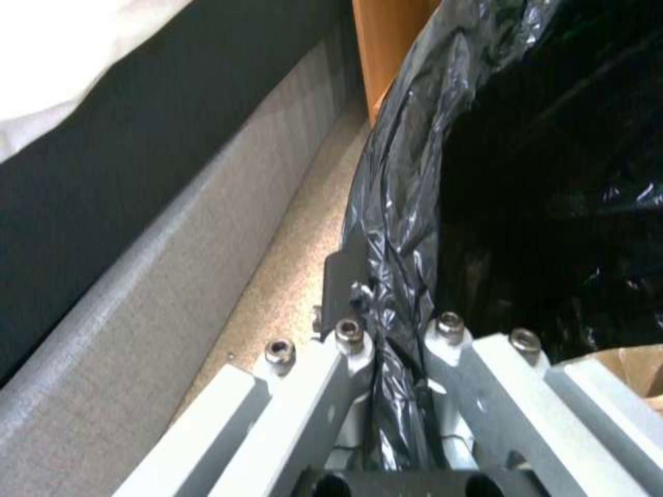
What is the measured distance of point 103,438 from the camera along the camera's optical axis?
0.398m

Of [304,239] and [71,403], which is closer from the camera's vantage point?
[71,403]

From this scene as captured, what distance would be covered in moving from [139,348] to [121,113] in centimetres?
21.1

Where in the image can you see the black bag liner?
(400, 208)

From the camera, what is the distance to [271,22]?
0.493 meters

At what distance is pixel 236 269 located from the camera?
0.561 metres

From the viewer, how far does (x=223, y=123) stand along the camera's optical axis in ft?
1.531

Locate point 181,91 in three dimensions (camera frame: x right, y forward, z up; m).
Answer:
(-0.180, 0.400, 0.144)

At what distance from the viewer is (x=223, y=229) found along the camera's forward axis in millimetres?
513

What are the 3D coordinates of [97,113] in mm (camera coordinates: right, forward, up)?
(-233, 330, 103)

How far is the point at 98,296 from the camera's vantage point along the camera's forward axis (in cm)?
37.4

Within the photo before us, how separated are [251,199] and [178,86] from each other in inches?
7.58

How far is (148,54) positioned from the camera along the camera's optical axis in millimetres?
355

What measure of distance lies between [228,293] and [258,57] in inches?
11.02

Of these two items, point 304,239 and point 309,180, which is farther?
point 309,180

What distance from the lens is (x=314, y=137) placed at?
2.426 ft

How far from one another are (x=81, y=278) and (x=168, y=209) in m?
0.112
